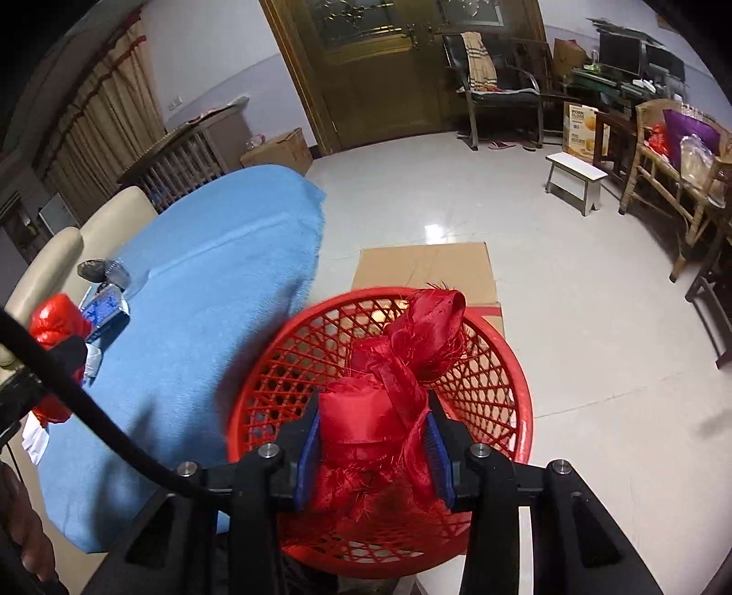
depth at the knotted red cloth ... 0.104 m
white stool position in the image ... (579,172)
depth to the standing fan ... standing fan not visible
